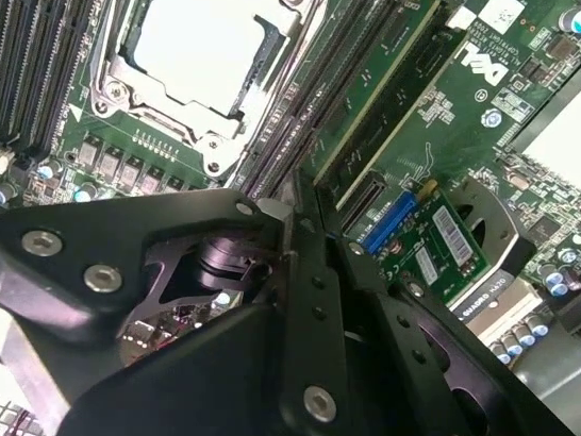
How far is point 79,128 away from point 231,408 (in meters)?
0.17

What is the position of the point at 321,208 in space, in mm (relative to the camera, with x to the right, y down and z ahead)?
(11, -3, 151)

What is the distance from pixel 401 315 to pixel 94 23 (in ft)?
0.53

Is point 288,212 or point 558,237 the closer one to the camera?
point 288,212

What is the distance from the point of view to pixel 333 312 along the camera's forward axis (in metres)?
0.09

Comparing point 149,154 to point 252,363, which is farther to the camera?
point 149,154

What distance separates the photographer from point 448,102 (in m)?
0.18

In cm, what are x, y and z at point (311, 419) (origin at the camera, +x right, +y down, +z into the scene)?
(0.3, 3.0, 6.2)

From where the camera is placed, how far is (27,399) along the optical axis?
0.07 metres

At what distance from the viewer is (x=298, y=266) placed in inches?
3.96

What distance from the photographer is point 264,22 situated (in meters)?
0.16

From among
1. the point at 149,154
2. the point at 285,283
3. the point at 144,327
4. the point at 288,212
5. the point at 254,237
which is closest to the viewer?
the point at 285,283

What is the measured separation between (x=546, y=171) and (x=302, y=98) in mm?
116

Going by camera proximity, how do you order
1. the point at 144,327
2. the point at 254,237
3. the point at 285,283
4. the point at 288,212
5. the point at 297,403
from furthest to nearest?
the point at 144,327
the point at 288,212
the point at 254,237
the point at 285,283
the point at 297,403

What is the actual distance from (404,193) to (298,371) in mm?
147

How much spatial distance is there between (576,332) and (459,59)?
0.15m

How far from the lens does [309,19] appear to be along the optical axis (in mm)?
162

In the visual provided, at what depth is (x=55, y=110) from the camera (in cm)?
18.3

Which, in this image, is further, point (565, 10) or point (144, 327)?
point (144, 327)

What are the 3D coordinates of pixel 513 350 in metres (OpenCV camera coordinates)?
(0.126, 0.075, 0.241)

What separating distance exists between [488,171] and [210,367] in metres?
0.17

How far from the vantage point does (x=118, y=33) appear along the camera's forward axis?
6.50 inches

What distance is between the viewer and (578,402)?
21.4cm
